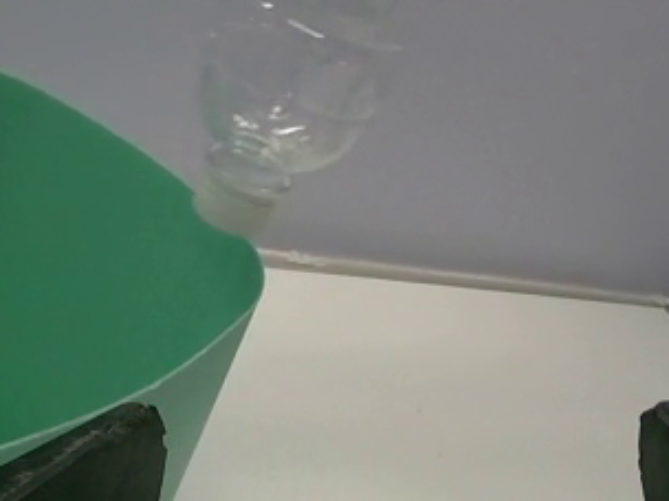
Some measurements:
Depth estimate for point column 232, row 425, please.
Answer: Roughly 25.3 in.
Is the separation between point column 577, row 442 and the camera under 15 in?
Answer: no
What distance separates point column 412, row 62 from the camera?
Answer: 31.8 in or so.
